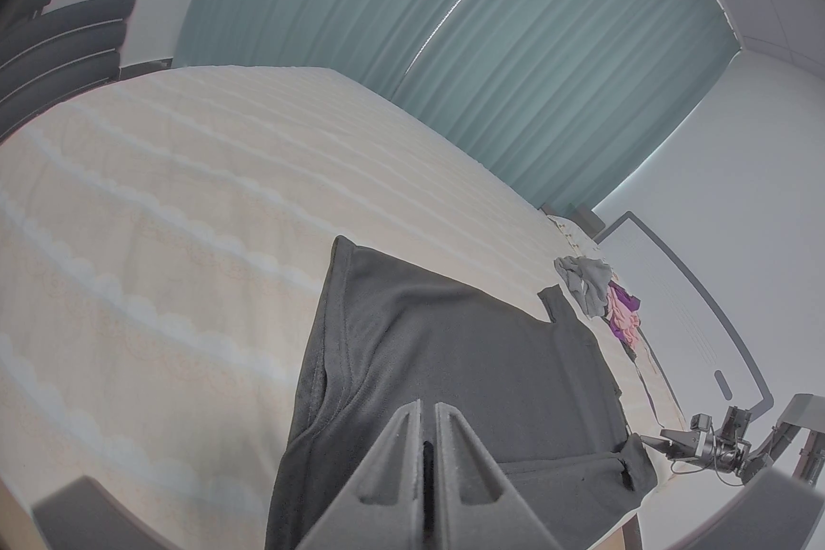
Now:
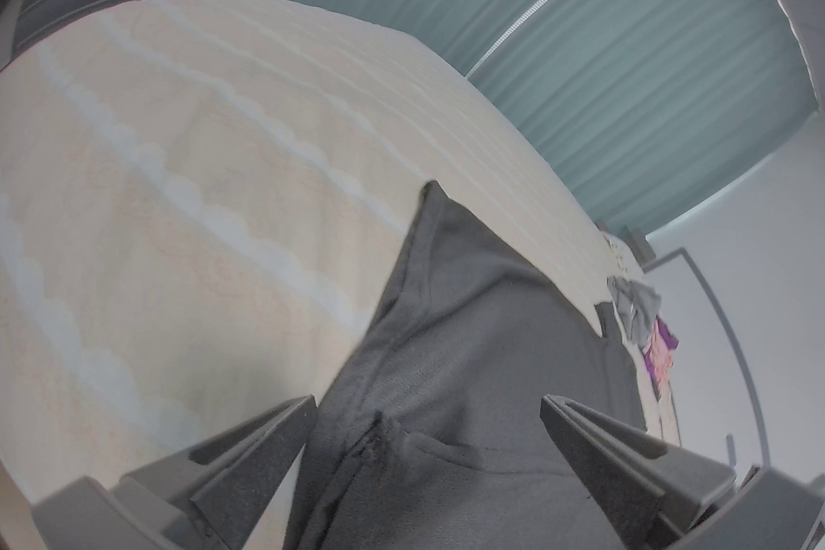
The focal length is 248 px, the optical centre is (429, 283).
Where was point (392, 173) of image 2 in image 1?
[304, 238]
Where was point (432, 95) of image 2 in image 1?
[345, 136]
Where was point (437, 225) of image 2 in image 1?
[347, 277]
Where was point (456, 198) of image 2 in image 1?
[366, 243]
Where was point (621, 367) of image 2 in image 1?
[577, 344]
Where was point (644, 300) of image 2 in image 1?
[593, 273]
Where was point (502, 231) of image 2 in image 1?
[422, 256]
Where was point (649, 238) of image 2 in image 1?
[595, 209]
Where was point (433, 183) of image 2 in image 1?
[340, 238]
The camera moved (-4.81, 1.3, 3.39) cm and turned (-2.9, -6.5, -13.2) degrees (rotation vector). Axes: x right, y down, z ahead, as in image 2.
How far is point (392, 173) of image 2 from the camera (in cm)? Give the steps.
Same point in image 1: (304, 238)
Lens distortion: too large to triangulate
Estimated depth ≈ 19.1 cm
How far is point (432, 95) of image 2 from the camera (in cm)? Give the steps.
Same point in image 1: (345, 136)
Lens distortion: too large to triangulate
Estimated depth ≈ 38.3 cm
